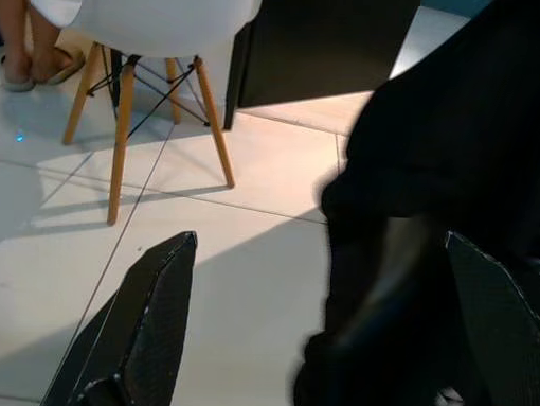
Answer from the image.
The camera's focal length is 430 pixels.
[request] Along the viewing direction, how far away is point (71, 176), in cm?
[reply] 108.6 centimeters
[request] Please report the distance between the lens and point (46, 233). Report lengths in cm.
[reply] 95.7 centimeters
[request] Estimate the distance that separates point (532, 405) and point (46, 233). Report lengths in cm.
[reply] 103.6 centimeters
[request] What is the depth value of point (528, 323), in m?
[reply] 0.076 meters
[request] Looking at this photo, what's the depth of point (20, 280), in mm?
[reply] 877 millimeters
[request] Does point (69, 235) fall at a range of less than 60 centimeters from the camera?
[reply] Nope
